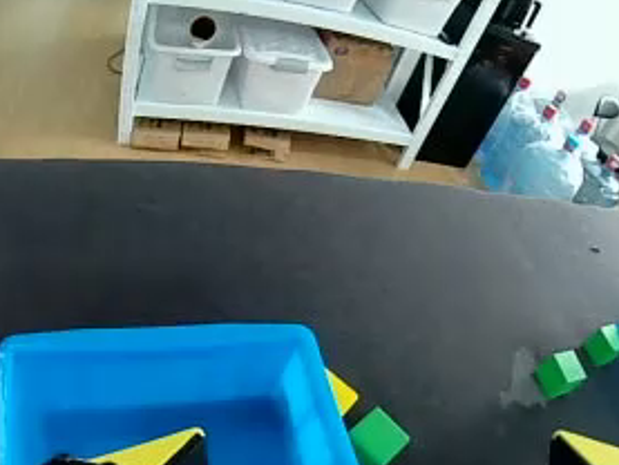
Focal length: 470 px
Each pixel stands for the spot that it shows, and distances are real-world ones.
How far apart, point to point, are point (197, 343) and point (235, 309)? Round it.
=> about 0.1 m
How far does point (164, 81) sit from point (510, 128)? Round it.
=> about 1.4 m
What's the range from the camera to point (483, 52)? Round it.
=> about 1.6 m
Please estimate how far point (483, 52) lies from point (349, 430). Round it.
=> about 1.7 m
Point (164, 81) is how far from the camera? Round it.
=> about 1.4 m
